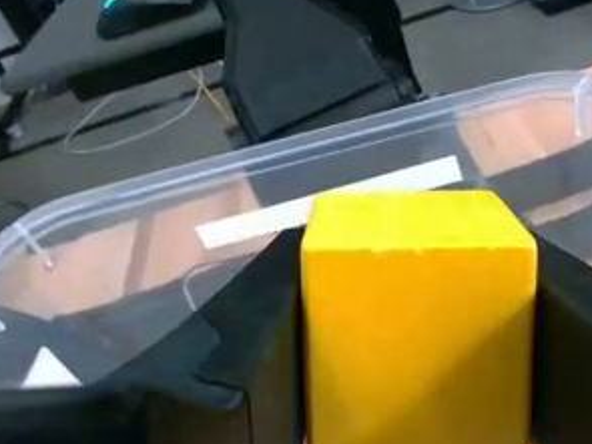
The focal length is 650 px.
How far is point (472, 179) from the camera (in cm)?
25.4
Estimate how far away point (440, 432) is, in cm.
8.5
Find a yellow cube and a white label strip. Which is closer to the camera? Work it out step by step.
Yellow cube: pixel (416, 256), depth ≈ 8.1 cm
White label strip: pixel (434, 173), depth ≈ 25.2 cm
Comparison: 8.1 < 25.2
Closer to the camera: yellow cube
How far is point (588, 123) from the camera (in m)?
0.236
